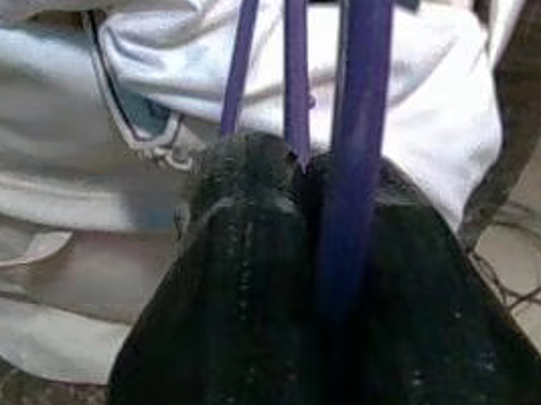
Please determine whether the spot at [9, 361] is closer to the camera than the spot at [390, 322]. Answer yes or no. No
Between the spot at [329, 205] and the spot at [61, 329], which is further from where the shot was taken? Answer in a sentence. Between the spot at [61, 329] and the spot at [329, 205], the greater distance from the camera belongs to the spot at [61, 329].
The spot at [426, 260] vs the spot at [242, 142]: is the first one nearer the camera? Answer yes or no. Yes
How far off is the spot at [426, 260] from the spot at [242, 142]? Answer in a sentence. The distance of the spot at [242, 142] from the spot at [426, 260] is about 2.8 cm.
